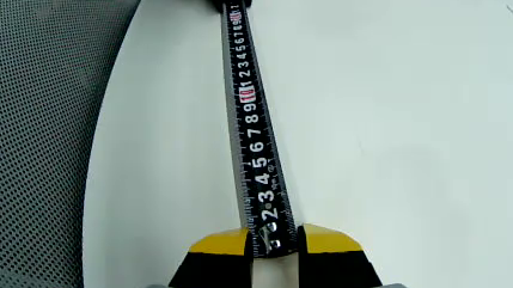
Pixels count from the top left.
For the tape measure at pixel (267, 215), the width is 2.4 cm.
